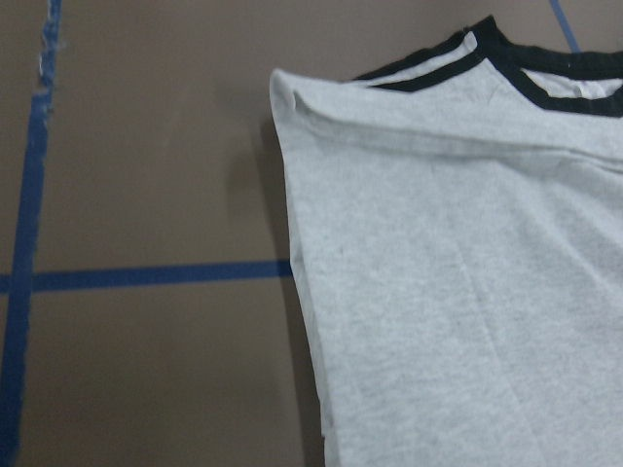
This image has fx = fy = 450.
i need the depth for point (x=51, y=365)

roughly 20.3 centimeters

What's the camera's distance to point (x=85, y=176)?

roughly 24.0 centimeters

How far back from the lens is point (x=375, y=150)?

roughly 28.0 centimeters

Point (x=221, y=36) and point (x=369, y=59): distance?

roughly 10.2 centimeters

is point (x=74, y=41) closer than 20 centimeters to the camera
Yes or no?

no

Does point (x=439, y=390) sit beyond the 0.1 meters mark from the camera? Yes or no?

yes

